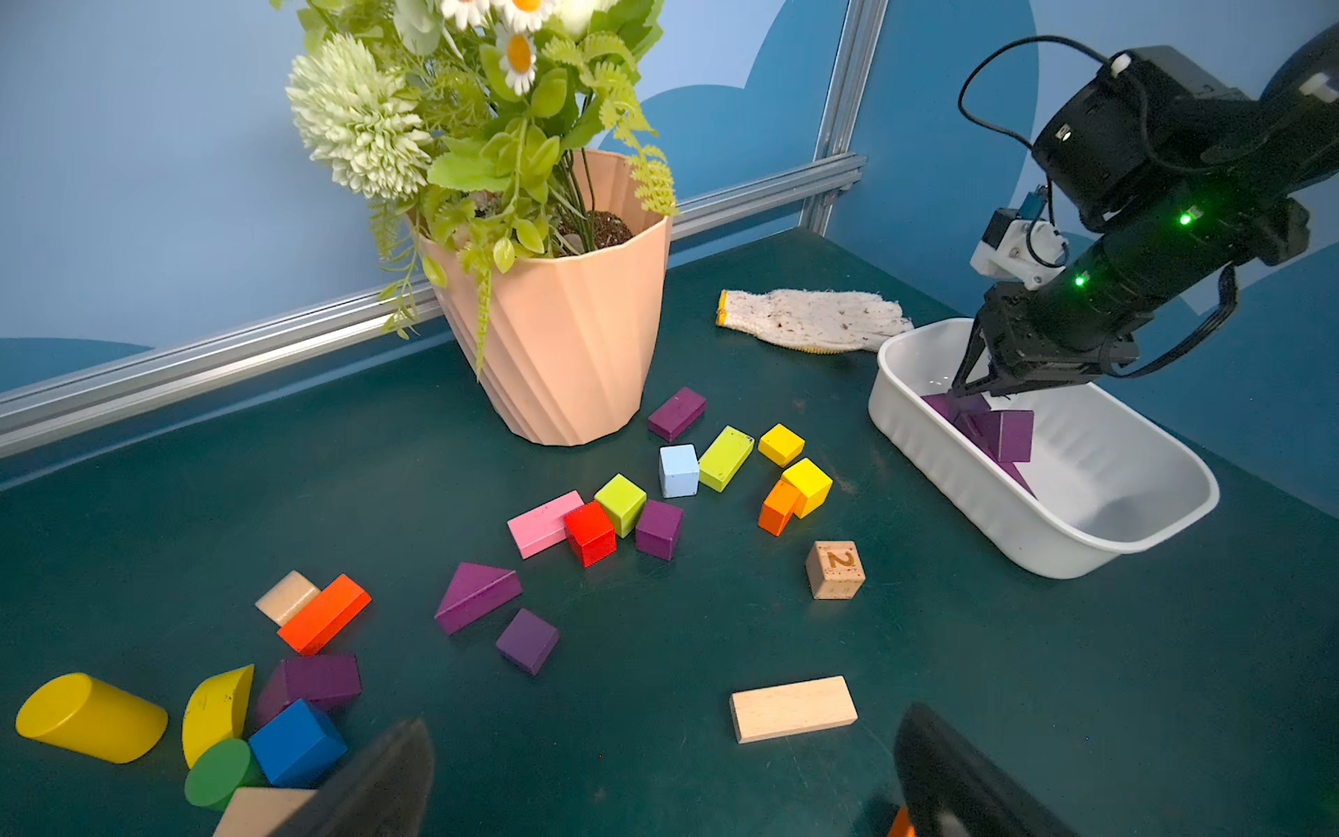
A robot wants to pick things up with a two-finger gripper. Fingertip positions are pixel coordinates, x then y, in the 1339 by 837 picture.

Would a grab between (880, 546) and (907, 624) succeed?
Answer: No

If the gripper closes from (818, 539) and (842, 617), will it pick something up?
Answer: Yes

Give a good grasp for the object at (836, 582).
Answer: [[789, 570], [870, 584]]

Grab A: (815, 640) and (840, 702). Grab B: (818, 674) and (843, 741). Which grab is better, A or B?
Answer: B

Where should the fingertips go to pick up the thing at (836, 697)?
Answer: [[778, 672], [801, 757]]

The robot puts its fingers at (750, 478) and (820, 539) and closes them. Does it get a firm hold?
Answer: Yes

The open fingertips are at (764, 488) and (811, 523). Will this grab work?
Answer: Yes

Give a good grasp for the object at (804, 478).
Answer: [[767, 481], [810, 526]]

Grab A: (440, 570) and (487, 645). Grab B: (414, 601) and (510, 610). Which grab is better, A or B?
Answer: A

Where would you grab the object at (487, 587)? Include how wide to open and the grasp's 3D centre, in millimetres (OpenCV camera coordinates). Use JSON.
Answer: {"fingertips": [[481, 551], [484, 646]], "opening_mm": 68, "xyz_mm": [-125, 93, 332]}

